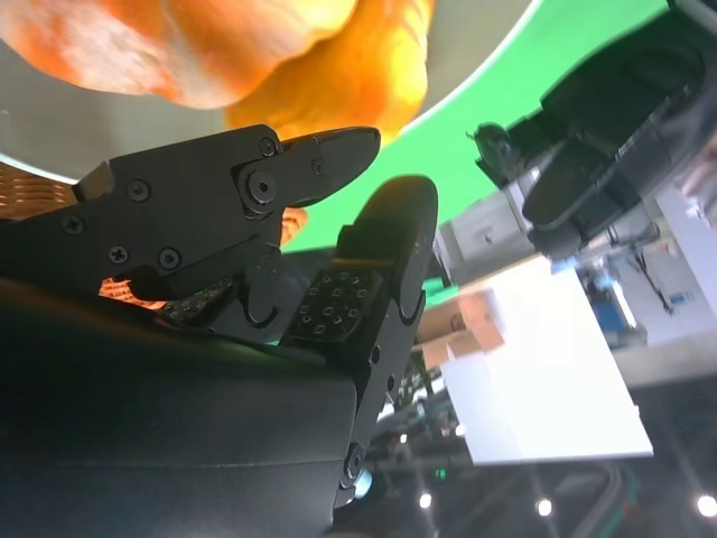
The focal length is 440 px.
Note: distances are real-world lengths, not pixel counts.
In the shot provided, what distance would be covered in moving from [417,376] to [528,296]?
2639 mm

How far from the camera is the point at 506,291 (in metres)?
2.358

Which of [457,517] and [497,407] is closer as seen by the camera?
[497,407]

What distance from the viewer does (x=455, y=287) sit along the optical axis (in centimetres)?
134.6

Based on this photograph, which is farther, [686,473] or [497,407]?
[686,473]

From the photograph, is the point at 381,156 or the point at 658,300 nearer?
the point at 381,156

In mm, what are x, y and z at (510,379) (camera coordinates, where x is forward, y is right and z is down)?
(2436, 822, 626)

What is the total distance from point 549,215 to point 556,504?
4.722 m

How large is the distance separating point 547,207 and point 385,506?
5950 mm

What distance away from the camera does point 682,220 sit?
10.162ft

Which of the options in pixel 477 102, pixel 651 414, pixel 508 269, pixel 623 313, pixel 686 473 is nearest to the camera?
pixel 477 102

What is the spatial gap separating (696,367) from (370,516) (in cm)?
390.8

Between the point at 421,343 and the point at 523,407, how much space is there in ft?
2.166

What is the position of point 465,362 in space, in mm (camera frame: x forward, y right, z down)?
(2627, 614, 571)

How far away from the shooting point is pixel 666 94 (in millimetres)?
184

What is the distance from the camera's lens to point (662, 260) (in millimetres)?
3706

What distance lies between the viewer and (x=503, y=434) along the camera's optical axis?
2529mm

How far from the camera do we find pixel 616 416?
2.068 metres

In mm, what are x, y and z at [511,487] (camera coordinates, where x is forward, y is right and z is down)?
(4545, 1554, 2307)

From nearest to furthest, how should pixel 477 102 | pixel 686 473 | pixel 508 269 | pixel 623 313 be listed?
1. pixel 477 102
2. pixel 508 269
3. pixel 623 313
4. pixel 686 473

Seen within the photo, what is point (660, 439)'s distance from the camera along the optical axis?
4.089 meters

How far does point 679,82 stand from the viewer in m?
0.184

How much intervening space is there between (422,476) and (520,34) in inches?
229.16
